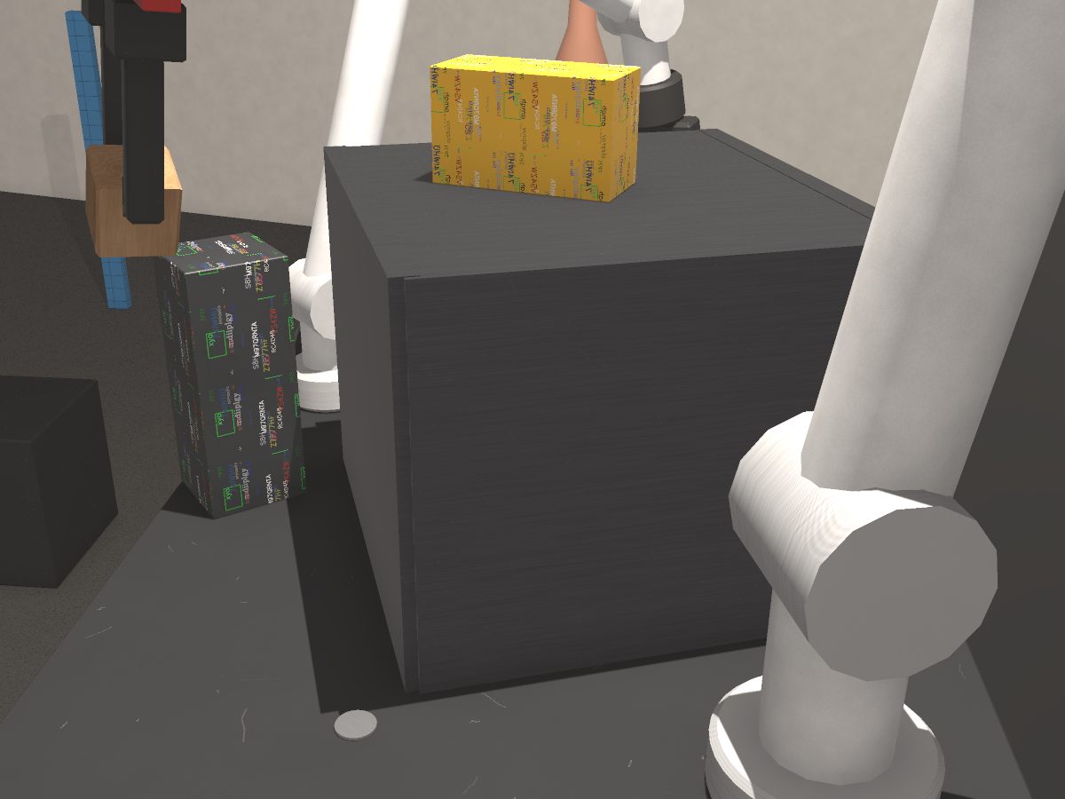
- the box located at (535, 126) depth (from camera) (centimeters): 72.2
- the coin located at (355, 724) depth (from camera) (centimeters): 66.4
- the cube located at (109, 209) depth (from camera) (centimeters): 41.5
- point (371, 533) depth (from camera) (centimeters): 79.8
